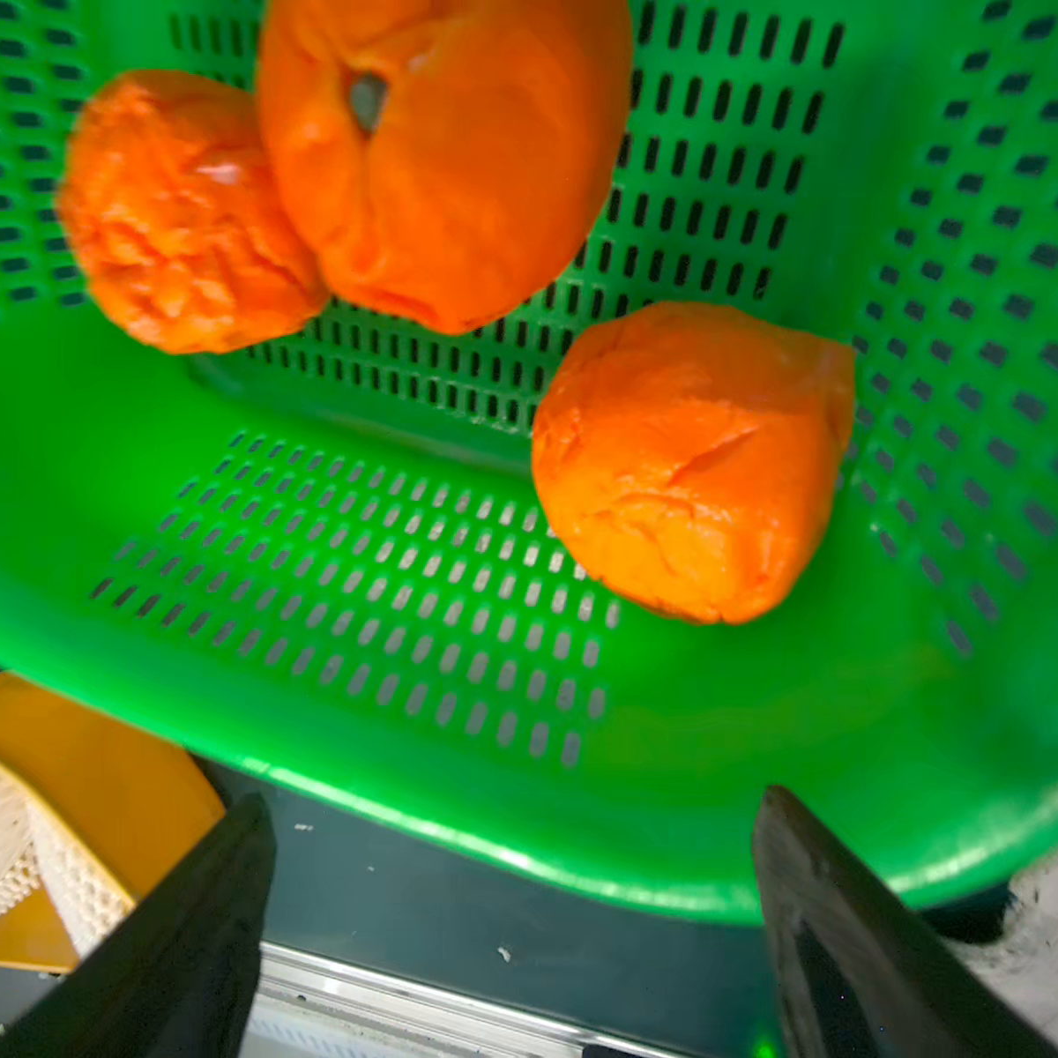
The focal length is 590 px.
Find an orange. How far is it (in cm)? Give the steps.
Location: (696, 409)
Edges: (539, 409), (831, 504)
Apparent size = sqrt((831 - 539)^2 + (504 - 409)^2) = 307 px
Actual size ≈ 6.1 cm
Distance = focal length * actual size / apparent size = 590 * 6.1 / 307 = 11.7 cm
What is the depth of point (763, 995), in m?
0.277
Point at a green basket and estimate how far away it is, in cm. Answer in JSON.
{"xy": [1031, 196], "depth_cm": 9.6}
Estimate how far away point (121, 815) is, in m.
0.278
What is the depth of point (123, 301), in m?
0.135
